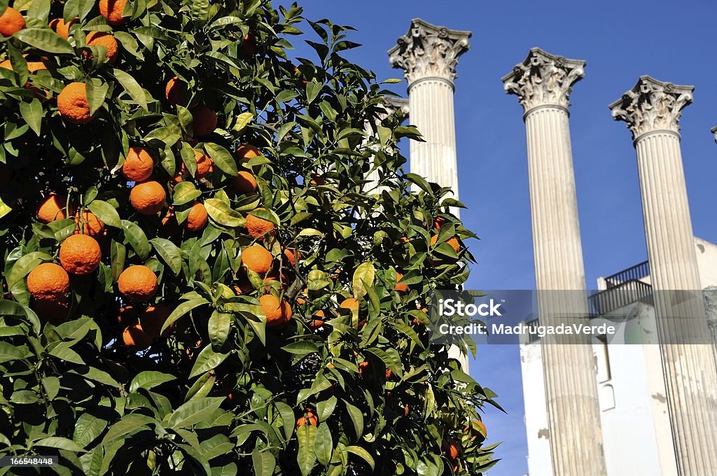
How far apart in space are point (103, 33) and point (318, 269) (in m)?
1.64

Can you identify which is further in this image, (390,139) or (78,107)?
(390,139)

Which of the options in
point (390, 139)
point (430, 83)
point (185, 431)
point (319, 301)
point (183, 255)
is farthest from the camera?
point (430, 83)

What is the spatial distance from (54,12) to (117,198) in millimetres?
1006

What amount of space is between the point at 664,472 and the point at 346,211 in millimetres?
29975

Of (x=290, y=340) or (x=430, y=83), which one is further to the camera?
(x=430, y=83)

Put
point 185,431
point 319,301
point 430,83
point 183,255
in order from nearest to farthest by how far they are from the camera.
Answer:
point 185,431, point 183,255, point 319,301, point 430,83

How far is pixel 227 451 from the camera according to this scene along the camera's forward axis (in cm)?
303

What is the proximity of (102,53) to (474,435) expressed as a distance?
3185mm

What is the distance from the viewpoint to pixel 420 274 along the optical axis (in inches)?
169

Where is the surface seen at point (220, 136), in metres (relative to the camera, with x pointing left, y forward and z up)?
(0.68, 3.97, 0.50)

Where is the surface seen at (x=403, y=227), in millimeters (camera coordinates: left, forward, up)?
(-247, 4410, 55)

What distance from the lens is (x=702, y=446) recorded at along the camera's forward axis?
1944cm

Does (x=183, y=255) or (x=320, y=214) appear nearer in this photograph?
(x=183, y=255)

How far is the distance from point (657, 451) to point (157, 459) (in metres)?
30.8

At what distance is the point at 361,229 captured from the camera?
462 centimetres

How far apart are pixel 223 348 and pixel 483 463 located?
2.55m

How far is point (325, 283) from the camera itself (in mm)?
4008

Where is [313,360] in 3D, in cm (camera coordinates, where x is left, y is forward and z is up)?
(23, 404, -61)

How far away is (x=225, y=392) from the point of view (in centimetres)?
354

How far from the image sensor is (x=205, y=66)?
3.66m

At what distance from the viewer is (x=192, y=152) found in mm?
3447

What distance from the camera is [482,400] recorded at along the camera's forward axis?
194 inches
